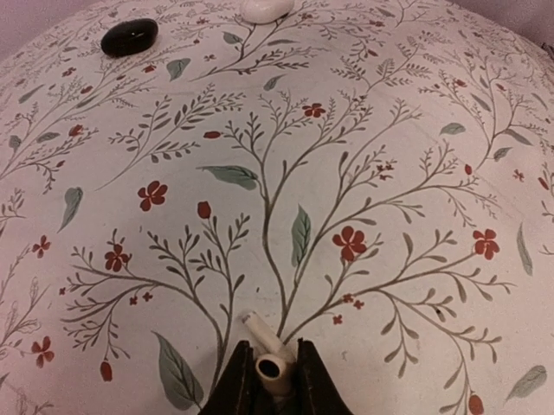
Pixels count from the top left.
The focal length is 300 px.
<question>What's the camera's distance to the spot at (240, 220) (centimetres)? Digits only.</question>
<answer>13</answer>
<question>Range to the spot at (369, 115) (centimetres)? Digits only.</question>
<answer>17</answer>
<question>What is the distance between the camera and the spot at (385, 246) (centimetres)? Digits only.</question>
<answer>12</answer>
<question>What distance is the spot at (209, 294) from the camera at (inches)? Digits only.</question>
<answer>4</answer>
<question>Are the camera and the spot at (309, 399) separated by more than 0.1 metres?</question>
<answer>no</answer>
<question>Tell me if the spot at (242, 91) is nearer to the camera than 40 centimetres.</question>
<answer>yes</answer>
